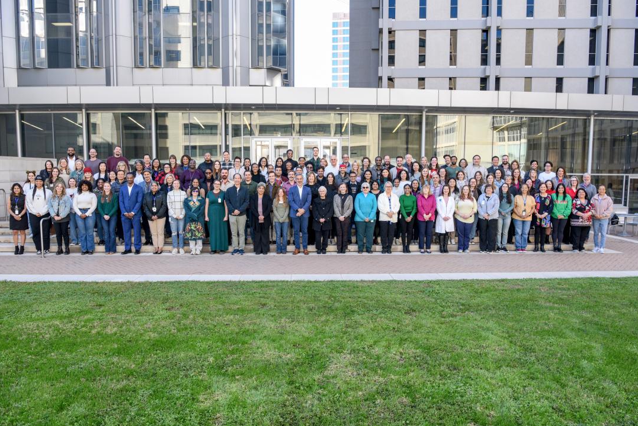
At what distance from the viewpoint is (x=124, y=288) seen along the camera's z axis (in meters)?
8.06

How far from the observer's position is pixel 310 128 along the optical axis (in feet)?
69.8

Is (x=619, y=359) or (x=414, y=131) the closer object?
(x=619, y=359)

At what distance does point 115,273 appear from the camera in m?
9.50

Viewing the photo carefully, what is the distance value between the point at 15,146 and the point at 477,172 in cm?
2119

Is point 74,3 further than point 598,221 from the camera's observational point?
Yes

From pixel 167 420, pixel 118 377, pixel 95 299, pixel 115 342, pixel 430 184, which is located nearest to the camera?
pixel 167 420

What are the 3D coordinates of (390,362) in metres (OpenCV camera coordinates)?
(0.82, 1.71, 4.98)

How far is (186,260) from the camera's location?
432 inches

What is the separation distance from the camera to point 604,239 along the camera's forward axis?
41.2 feet

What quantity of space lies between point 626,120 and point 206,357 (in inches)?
1006

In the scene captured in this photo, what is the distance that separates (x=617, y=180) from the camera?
76.9 ft

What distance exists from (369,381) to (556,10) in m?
39.9

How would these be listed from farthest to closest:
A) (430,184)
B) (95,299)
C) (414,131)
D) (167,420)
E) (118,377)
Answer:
1. (414,131)
2. (430,184)
3. (95,299)
4. (118,377)
5. (167,420)

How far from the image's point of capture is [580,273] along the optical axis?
31.9 feet

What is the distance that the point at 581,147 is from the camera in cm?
2267

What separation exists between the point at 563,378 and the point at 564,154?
70.5ft

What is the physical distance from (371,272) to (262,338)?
14.5 feet

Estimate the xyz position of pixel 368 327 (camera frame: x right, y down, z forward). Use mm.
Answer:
(692, 1590, 6058)

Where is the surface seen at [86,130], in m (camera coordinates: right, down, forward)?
(-11.26, -4.02, 21.12)

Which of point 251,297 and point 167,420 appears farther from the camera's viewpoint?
point 251,297

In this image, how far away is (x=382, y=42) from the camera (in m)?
36.2

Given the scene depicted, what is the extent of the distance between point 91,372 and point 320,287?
4331mm
